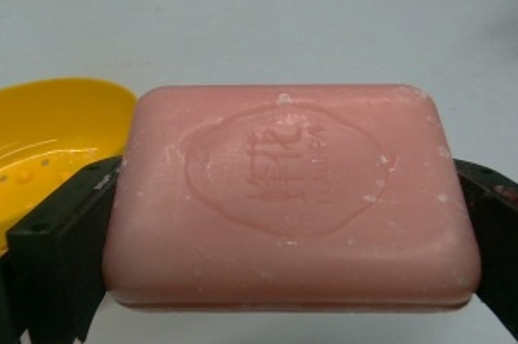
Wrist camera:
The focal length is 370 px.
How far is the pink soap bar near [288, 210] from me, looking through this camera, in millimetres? 74
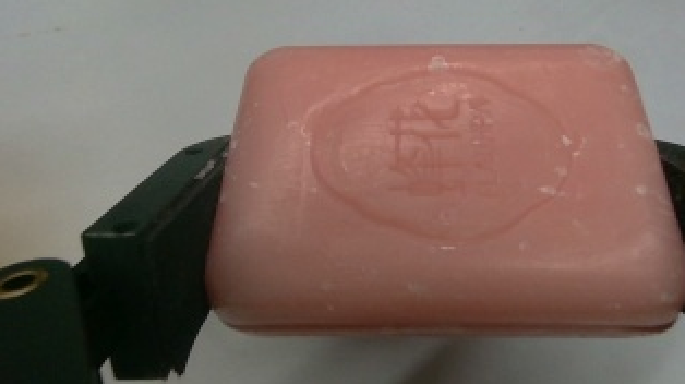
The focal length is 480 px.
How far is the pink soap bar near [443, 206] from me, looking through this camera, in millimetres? 73
